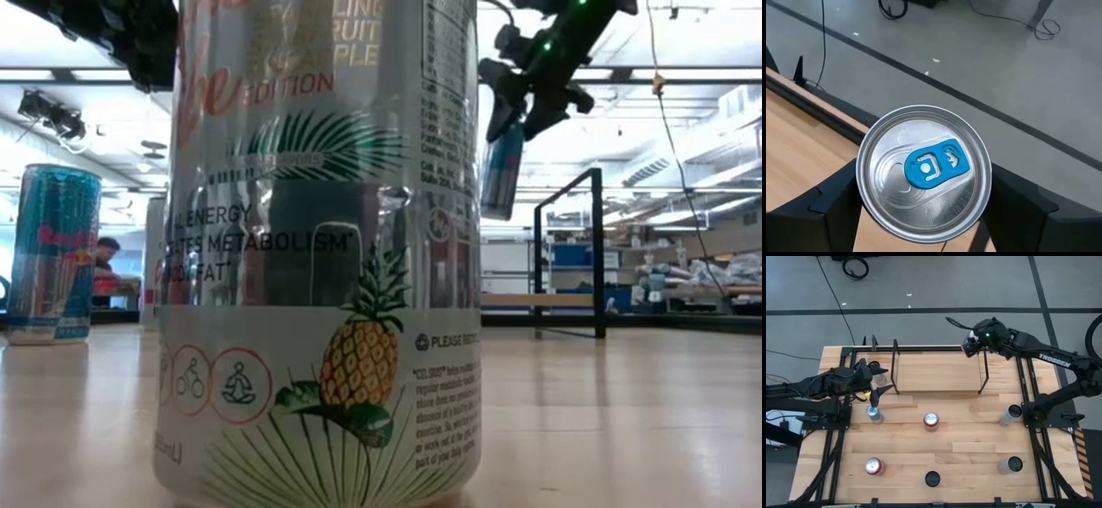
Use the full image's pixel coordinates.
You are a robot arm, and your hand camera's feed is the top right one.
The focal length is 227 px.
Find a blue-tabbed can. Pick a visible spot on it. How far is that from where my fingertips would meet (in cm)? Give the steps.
Where the fingertips would meet: at (922, 165), depth: about 10.9 cm
Blue-tabbed can: at (922, 173), depth: about 8.6 cm
Ahead = object depth - fingertip depth = 8.6 - 10.9 = -2.3 cm
Right of the fingertips: about -0.2 cm
Down from the fingertips: about -0.1 cm
Straight-line distance = sqrt(ahead^2 + right^2 + down^2) = sqrt((-2.3)^2 + (-0.2)^2 + (-0.1)^2) = 2.3 cm
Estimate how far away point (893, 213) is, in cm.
8.2
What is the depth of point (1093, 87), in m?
1.926
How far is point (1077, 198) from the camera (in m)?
1.321
